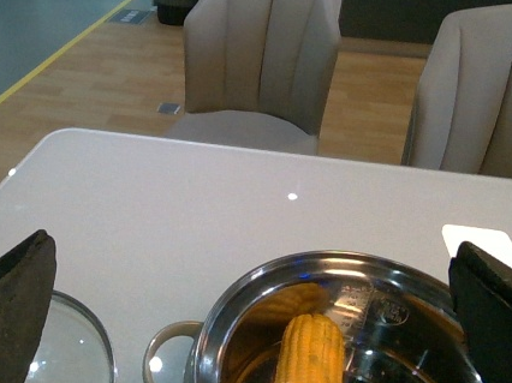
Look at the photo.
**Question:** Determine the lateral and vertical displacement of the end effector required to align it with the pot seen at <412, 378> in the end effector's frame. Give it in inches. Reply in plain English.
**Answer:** Aligning the claw with the pot seen at <412, 378> in the gripper frame takes 6.2 in to the right and 11.1 in down.

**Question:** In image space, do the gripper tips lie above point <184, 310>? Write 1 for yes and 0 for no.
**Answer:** 1.

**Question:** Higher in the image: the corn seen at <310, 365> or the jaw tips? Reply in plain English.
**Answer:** In the image, the jaw tips appear higher than the corn seen at <310, 365>.

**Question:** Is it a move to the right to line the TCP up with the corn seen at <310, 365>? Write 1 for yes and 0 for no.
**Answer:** 1

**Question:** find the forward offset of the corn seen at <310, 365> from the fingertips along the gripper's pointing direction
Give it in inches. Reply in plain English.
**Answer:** For the fingertips to be even with the corn seen at <310, 365>, the arm must advance 6.0 in.

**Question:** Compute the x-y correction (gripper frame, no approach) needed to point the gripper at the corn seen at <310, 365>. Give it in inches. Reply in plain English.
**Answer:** To line the gripper up with the corn seen at <310, 365> in its own frame, it should move 2.7 in to the right and 9.8 in down.

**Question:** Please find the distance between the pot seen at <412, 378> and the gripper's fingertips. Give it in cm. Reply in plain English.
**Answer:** Distance from the claw tips to the pot seen at <412, 378> is estimated at 36.1 cm.

